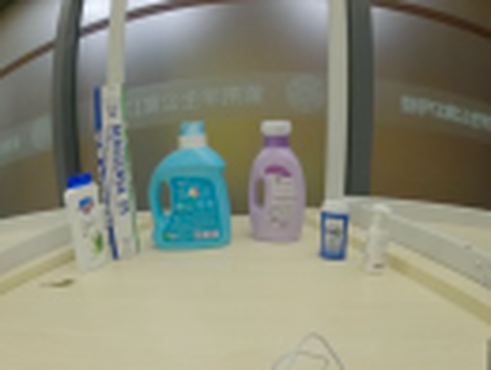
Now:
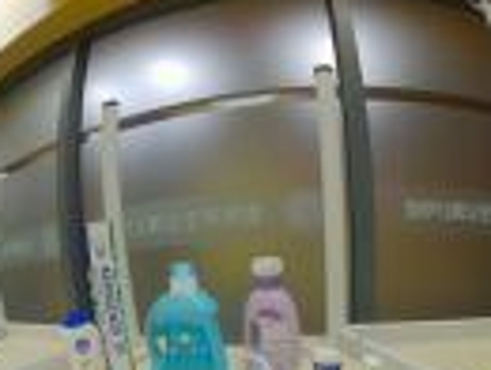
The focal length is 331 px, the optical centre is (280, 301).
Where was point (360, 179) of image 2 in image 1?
[361, 69]
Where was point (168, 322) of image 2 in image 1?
[175, 178]
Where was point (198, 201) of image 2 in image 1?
[199, 82]
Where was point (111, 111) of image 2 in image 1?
[120, 1]
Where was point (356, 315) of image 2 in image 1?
[351, 190]
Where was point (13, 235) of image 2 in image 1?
[1, 136]
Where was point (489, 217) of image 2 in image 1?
[479, 123]
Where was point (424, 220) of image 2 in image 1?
[419, 115]
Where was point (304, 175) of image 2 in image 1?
[306, 62]
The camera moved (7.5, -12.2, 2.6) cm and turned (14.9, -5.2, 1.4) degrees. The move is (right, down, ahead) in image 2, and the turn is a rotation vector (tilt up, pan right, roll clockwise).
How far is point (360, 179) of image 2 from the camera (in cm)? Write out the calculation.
Match in image 1: (361, 69)
Lens distortion: too large to triangulate
Estimated depth ≈ 85.6 cm
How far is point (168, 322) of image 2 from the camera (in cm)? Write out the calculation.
Match in image 1: (175, 178)
Lens distortion: too large to triangulate
Estimated depth ≈ 67.6 cm
